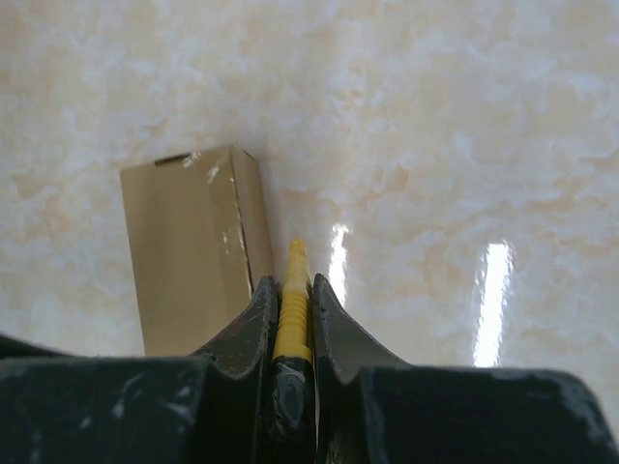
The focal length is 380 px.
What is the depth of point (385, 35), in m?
0.29
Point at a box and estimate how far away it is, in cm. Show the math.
Position in the image: (194, 205)
Endpoints: (132, 262), (269, 241)
Apparent size = √((269 − 132)² + (262 − 241)²) = 139 px
Actual size ≈ 10.2 cm
Depth = focal length × actual size ÷ apparent size = 380 × 10.2 ÷ 139 = 27.9 cm
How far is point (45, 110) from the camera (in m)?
0.36
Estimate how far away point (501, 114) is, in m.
0.27
